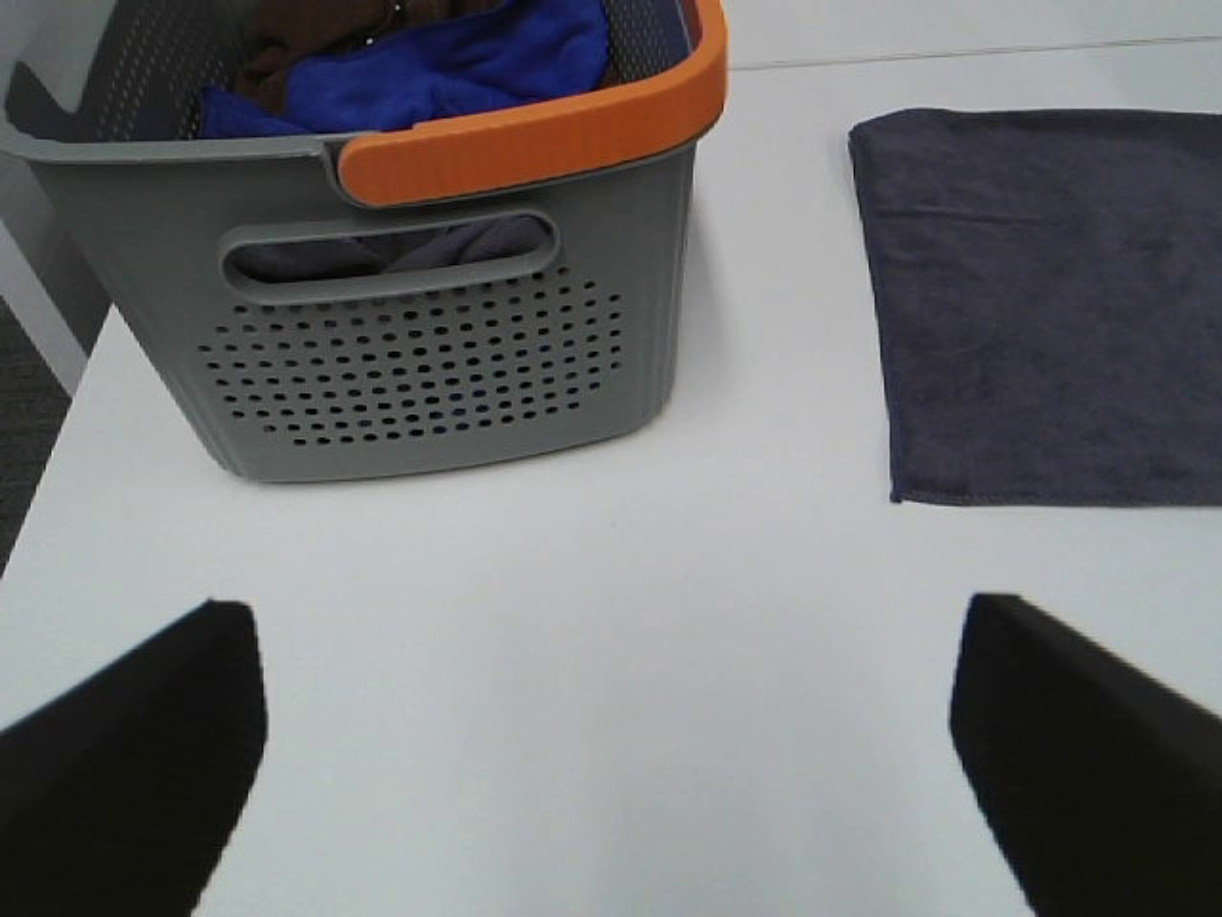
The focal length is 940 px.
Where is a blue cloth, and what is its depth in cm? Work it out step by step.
Pixel: (520, 52)
Edge pixels: (202, 114), (605, 34)
Span in the image = sqrt((605 - 202)**2 + (114 - 34)**2) = 411 px
True span ~ 23.5 cm
Distance from the camera = focal length * true span / span in the image = 940 * 23.5 / 411 = 53.7 cm
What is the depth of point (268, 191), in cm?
31.4
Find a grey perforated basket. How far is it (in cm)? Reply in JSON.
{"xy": [396, 373], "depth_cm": 39.6}
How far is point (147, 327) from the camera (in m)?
0.369
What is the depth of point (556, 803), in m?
0.353
